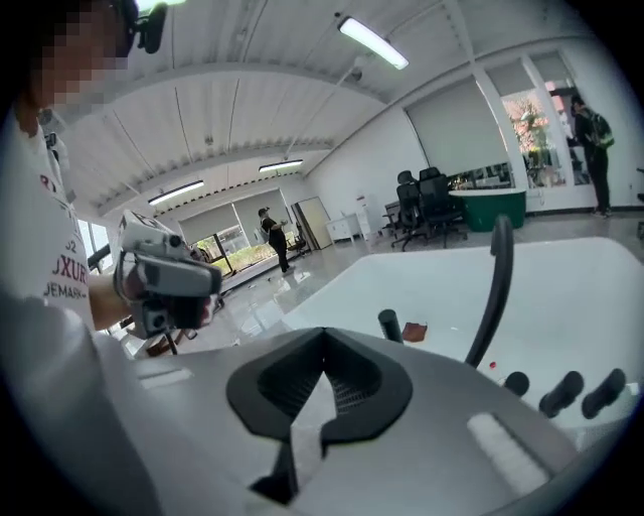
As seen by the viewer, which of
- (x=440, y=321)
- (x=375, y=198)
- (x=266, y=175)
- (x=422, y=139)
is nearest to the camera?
(x=440, y=321)

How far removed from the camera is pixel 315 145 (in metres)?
3.393

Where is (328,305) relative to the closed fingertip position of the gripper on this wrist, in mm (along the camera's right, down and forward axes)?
(25, 234, 710)

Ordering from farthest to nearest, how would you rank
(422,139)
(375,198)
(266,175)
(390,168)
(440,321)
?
1. (266,175)
2. (375,198)
3. (390,168)
4. (422,139)
5. (440,321)

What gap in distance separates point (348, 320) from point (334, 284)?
0.749 feet

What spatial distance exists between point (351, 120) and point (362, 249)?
9.954 feet

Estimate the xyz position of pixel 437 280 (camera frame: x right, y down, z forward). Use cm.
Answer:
(64.2, 15.1, 74.8)

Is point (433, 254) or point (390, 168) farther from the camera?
point (390, 168)

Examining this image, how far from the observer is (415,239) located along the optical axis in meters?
2.564

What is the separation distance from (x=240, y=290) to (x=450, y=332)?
4.363 meters

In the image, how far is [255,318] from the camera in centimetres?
219.7

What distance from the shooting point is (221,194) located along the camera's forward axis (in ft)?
12.546

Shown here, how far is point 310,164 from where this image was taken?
4398 mm

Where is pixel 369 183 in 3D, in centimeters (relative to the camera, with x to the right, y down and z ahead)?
(112.3, -178.0, 354.7)

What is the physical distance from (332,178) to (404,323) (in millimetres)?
4292

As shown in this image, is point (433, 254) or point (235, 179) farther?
point (235, 179)

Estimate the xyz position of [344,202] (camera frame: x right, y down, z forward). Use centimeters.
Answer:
(56.7, -153.7, 429.6)

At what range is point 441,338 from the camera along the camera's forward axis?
2.181ft

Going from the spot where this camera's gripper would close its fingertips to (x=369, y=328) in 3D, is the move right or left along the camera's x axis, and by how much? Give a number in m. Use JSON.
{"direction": "right", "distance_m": 0.282}

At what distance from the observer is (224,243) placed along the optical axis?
4.120m

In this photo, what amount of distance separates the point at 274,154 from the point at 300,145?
29.19 inches

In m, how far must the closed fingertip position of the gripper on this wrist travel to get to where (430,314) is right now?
0.992

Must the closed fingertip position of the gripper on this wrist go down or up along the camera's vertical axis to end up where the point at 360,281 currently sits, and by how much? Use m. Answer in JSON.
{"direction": "down", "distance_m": 0.127}

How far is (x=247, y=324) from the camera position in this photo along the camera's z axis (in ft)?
6.947

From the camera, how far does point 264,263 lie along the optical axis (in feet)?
15.304

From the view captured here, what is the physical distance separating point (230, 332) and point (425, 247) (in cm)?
336.3

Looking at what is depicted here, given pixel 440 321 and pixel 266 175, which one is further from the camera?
pixel 266 175
